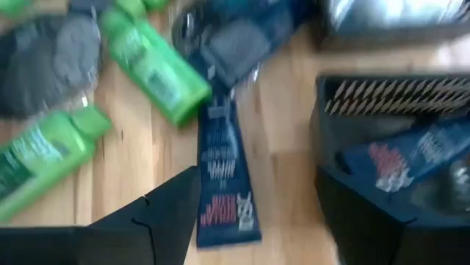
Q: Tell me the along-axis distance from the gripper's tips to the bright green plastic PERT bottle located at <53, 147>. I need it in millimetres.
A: Measured along the approach axis, the fingertips are short of the bright green plastic PERT bottle located at <53, 147> by 43 mm.
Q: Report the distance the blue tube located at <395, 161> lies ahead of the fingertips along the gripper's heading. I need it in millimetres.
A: Measured along the approach axis, the fingertips are short of the blue tube located at <395, 161> by 59 mm.
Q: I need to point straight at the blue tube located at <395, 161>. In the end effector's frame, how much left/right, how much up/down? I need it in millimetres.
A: In the gripper's own frame, pointing the fingers straight at the blue tube located at <395, 161> calls for a shift of 103 mm to the right and 25 mm down.
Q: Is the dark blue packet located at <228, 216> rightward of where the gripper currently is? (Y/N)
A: N
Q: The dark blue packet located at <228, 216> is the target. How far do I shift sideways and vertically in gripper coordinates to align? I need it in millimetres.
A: To center the dark blue packet located at <228, 216> on the tool axis, the gripper moves 19 mm to the left and 56 mm down.
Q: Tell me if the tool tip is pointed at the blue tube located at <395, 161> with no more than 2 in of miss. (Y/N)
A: N
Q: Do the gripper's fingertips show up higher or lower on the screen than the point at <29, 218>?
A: In the photo, the gripper's fingertips appear higher than the point at <29, 218>.
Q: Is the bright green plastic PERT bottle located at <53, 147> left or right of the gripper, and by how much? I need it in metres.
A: The horizontal offset in the image from the tool tip to the bright green plastic PERT bottle located at <53, 147> is 0.131 m to the left.
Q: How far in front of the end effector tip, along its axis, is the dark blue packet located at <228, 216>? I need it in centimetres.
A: In the gripper's forward direction, the gap from the tips to the dark blue packet located at <228, 216> measures 3.7 cm.
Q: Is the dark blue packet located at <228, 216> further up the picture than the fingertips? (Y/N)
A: N.
